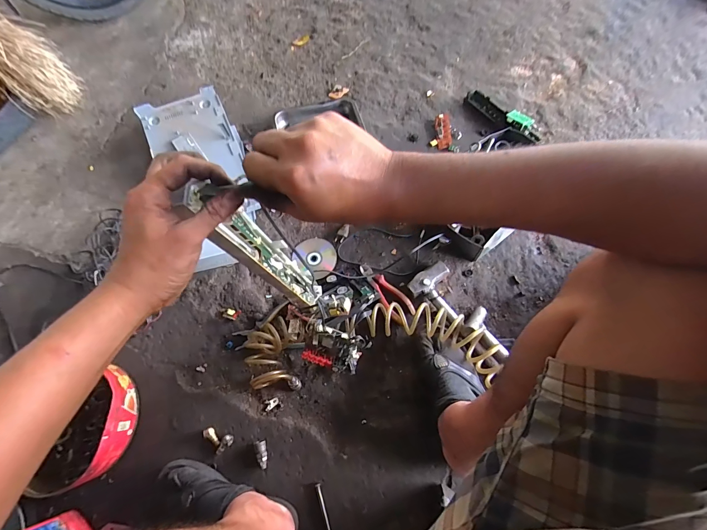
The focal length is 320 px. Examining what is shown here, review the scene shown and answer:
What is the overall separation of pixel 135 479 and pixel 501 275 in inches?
36.36

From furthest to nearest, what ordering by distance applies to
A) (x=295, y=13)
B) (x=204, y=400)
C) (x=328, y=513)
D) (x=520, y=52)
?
(x=295, y=13) → (x=520, y=52) → (x=204, y=400) → (x=328, y=513)

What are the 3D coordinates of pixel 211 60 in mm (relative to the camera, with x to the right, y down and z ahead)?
(-503, -727, 1148)

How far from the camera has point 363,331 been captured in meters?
0.758

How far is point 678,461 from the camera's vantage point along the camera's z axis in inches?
9.17

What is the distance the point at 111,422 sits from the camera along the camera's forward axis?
0.638 meters

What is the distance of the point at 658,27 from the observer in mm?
1113

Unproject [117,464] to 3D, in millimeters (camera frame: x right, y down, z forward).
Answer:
(-491, 415, 673)

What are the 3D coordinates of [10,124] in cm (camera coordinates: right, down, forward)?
(-104.4, -42.8, 98.5)

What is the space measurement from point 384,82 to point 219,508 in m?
1.192

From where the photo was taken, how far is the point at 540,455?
0.969 ft

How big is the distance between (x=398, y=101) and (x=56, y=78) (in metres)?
1.080

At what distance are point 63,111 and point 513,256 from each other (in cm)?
144.2

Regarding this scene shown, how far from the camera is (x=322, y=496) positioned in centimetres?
62.6

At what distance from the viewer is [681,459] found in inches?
9.11

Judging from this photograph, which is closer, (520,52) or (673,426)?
(673,426)

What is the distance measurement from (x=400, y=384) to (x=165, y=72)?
1284 mm

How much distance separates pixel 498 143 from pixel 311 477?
34.82 inches

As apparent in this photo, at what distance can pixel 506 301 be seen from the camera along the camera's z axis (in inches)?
30.36

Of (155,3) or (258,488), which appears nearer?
(258,488)

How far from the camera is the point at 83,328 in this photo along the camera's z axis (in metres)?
0.244

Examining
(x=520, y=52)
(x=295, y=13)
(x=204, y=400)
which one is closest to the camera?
(x=204, y=400)
